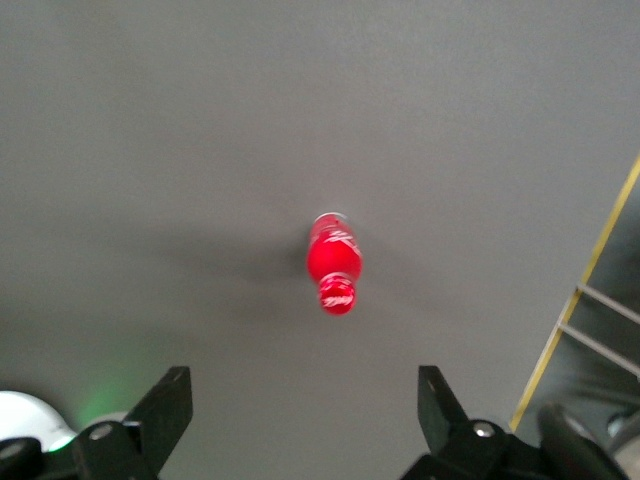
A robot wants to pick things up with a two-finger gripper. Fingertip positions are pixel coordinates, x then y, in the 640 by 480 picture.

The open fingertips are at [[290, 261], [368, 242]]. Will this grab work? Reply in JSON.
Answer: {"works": false, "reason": "misses"}

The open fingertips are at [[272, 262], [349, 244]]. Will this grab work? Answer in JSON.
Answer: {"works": false, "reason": "misses"}

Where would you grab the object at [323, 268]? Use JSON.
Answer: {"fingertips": [[304, 278], [366, 270]]}

